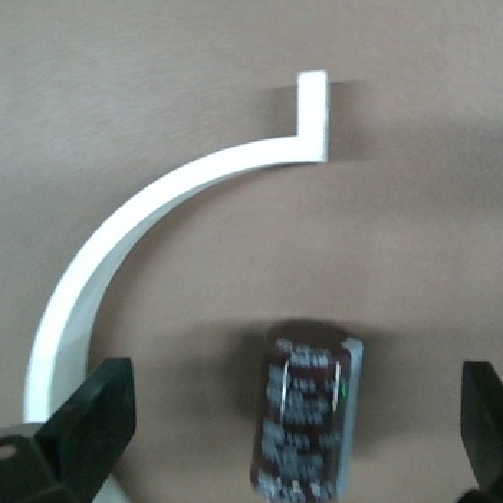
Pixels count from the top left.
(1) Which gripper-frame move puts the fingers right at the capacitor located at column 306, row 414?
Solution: right by 3 mm, down by 3 mm, back by 8 mm
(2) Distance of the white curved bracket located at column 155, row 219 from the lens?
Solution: 172 mm
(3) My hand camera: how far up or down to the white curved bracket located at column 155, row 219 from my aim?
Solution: up by 49 mm
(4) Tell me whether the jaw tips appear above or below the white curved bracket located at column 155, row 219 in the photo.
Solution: below
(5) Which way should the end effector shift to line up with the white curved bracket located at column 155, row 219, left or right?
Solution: left
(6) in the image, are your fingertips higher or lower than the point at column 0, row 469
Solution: higher
